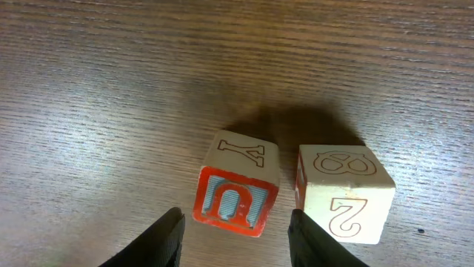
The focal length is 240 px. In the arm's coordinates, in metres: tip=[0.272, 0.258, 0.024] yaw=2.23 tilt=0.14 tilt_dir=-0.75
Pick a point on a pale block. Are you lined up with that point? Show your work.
Pale block: at (239, 175)
Going straight down, the gripper lands at: (234, 220)
Error right in the picture ≈ 0.001 m
Error up in the picture ≈ 0.019 m
Picture right, in the arm's axes = (cos(yaw), sin(yaw)) = (cos(2.23), sin(2.23)) = (-0.612, 0.790)
Picture up, in the arm's axes = (-sin(yaw), cos(yaw)) = (-0.790, -0.612)
Move = error right * picture right + error up * picture up = 0.001 * (-0.612, 0.790) + 0.019 * (-0.790, -0.612) = (-0.016, -0.011) m
Target = tip + move = (0.272, 0.258) + (-0.016, -0.011) = (0.256, 0.247) m
Length of the move = sqrt((-0.016)^2 + (-0.011)^2) = 0.019 m
Lined up (within 0.02 m)? 0.019 < 0.02, so yes
